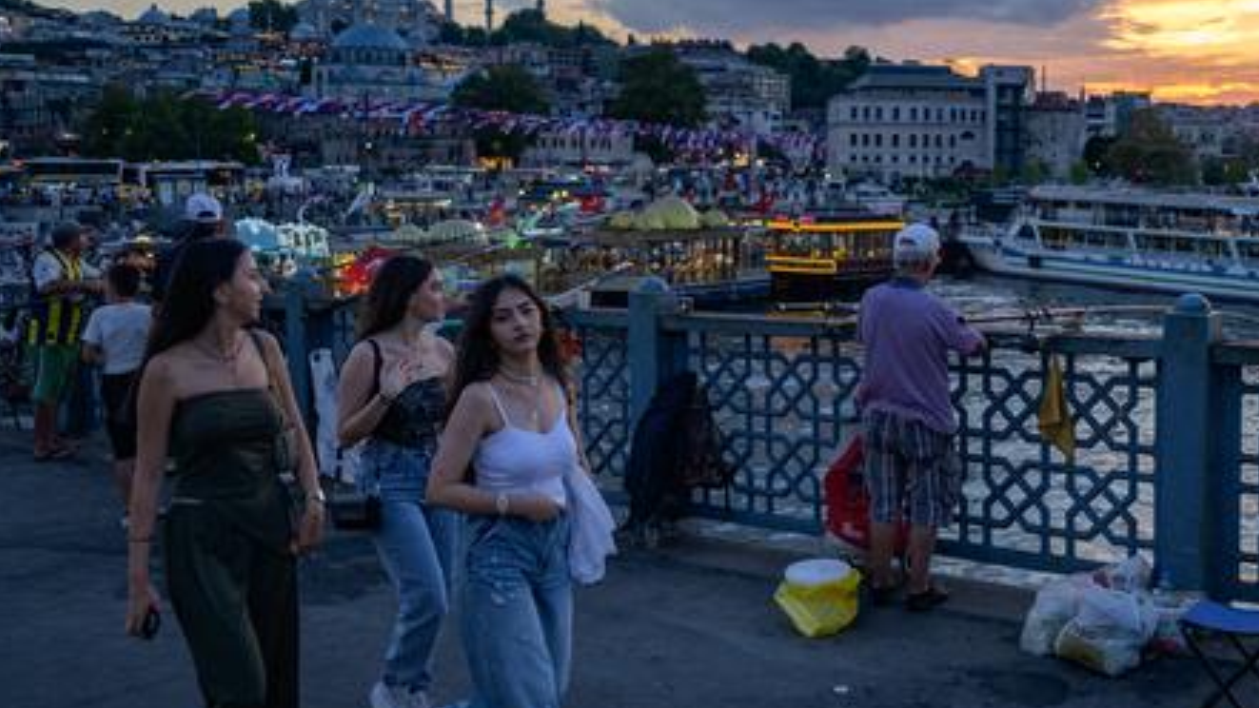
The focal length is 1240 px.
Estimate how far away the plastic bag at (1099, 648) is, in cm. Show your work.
Endpoints: (1055, 641), (1143, 659)
True size ~ 36.3 cm
Apparent size = sqrt((1143 - 1055)**2 + (659 - 641)**2) = 90 px
Depth = focal length * true size / apparent size = 1240 * 36.3 / 90 = 500.1 cm
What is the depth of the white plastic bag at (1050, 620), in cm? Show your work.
Endpoints: (1076, 574), (1034, 656)
True size ~ 38.8 cm
Apparent size = sqrt((1076 - 1034)**2 + (656 - 574)**2) = 92 px
Depth = focal length * true size / apparent size = 1240 * 38.8 / 92 = 523.0 cm
